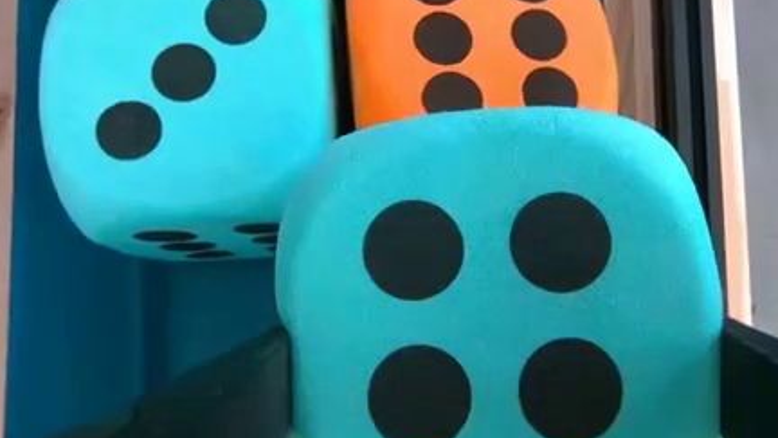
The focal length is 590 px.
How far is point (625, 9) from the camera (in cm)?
26.8
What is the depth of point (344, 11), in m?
0.192
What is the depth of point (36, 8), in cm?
17.8
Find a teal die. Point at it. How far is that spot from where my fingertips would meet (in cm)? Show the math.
Where the fingertips would meet: at (516, 354), depth ≈ 10.9 cm
Teal die: at (499, 287), depth ≈ 9.9 cm
Forward = object depth − fingertip depth = 9.9 − 10.9 = -1.0 cm
Right of the fingertips ≈ -0.4 cm
Down from the fingertips ≈ -1.3 cm
Total distance = √(forward² + right² + down²) = √((-1.0)² + (-0.4)² + (-1.3)²) = 1.7 cm
